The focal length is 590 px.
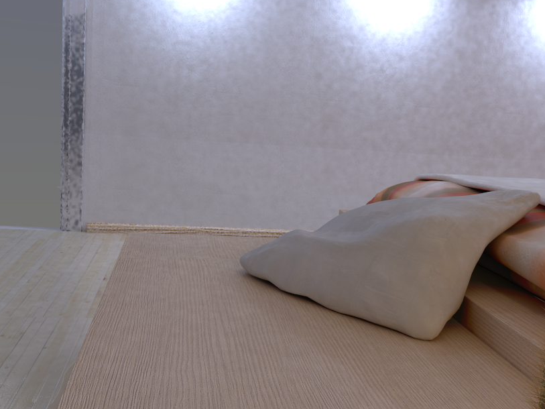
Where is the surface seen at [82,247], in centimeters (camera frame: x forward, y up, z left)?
(261, -19, 84)

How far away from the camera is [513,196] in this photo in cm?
117

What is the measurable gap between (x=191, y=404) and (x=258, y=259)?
0.54m

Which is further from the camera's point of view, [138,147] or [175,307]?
[138,147]

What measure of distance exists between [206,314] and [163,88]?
202 centimetres

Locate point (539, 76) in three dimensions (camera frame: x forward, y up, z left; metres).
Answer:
(3.14, 0.67, -1.41)

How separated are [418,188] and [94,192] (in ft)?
5.90

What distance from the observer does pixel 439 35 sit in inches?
119

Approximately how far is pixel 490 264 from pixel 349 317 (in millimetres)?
359

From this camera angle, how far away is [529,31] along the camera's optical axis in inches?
121

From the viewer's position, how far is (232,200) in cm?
300

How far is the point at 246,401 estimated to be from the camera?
0.74 m

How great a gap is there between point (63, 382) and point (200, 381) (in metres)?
0.74

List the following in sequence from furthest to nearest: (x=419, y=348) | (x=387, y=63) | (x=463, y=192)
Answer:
(x=387, y=63) → (x=463, y=192) → (x=419, y=348)

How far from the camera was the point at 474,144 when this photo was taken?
124 inches

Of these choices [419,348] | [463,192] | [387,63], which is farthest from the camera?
[387,63]

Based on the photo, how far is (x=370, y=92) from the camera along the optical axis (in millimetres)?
3015

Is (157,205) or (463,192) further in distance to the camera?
(157,205)

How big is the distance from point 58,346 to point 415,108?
7.09 feet

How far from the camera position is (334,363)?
2.84 ft

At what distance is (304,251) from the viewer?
1.17 m

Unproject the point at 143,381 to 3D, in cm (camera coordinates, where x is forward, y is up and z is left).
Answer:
(77, -23, 17)

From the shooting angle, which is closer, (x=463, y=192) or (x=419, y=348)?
(x=419, y=348)
